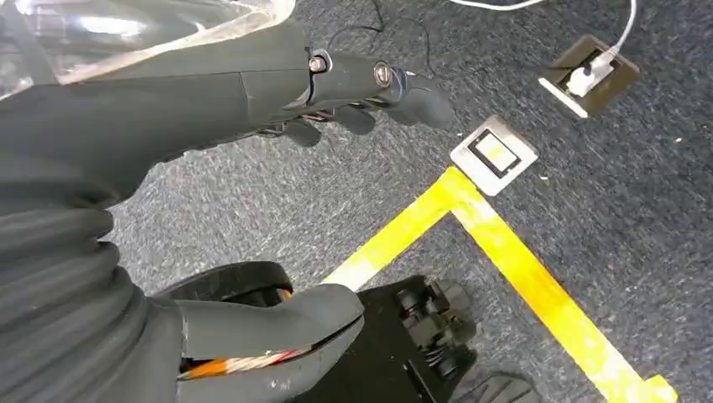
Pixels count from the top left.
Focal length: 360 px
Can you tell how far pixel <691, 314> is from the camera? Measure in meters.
That's 0.569 metres.

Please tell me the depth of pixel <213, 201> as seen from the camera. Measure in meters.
That's 0.896 metres.

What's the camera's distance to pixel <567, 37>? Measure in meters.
0.686 metres, roughly.

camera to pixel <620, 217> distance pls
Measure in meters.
It's 0.617 metres away.

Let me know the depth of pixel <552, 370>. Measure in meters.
Looks like 0.617 metres.

